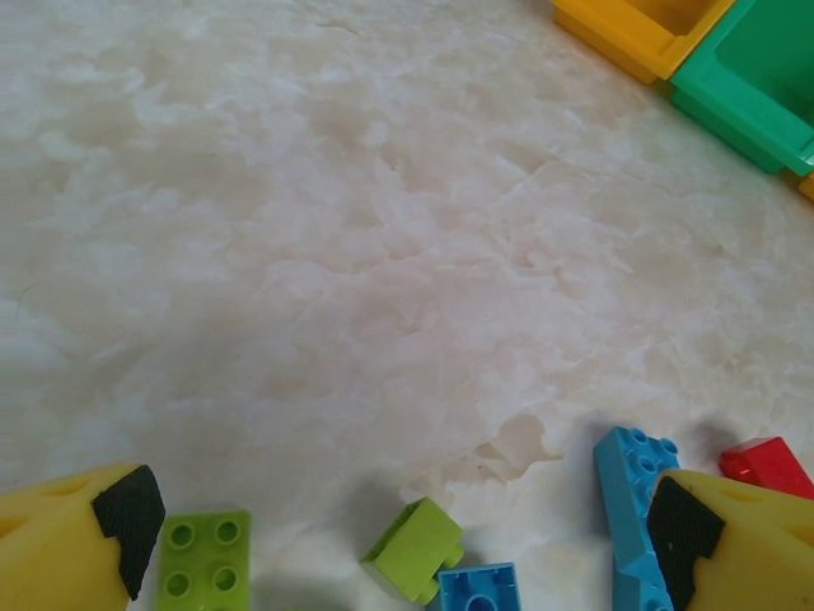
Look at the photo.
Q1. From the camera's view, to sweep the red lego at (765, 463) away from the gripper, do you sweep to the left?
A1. no

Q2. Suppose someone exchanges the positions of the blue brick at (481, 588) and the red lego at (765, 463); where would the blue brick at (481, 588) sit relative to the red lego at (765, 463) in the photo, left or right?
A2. right

